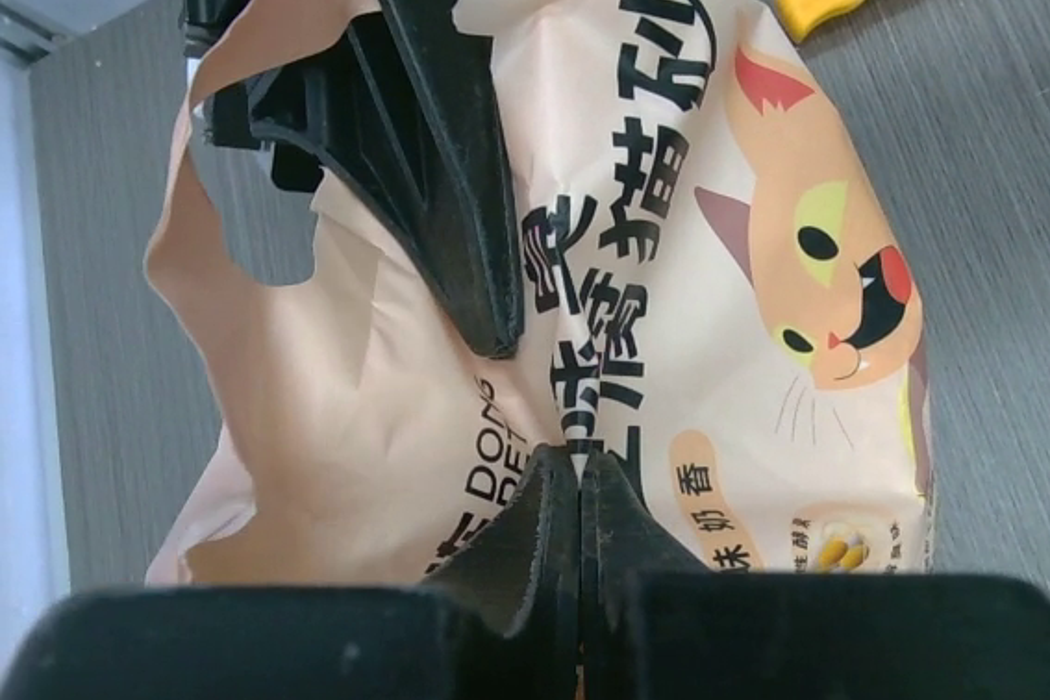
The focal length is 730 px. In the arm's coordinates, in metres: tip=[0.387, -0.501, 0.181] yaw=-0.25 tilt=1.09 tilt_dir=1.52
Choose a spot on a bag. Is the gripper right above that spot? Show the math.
Bag: pixel (723, 337)
Where the gripper would land: (719, 488)
Gap right in the image ≈ 0.028 m
Gap up in the image ≈ 0.030 m
Image right, in the arm's axes = (cos(yaw), sin(yaw)) = (cos(-0.25), sin(-0.25)) = (0.969, -0.247)
Image up, in the arm's axes = (-sin(yaw), cos(yaw)) = (0.247, 0.969)
Move = gap right · image right + gap up · image up = 0.028 · (0.969, -0.247) + 0.030 · (0.247, 0.969) = (0.035, 0.022) m
Target = tip + move = (0.387, -0.501) + (0.035, 0.022) = (0.422, -0.479) m
Distance to move = √(0.035² + 0.022²) = 0.041 m
Lined up (within 0.02 m)? 0.041 ≥ 0.02, so no
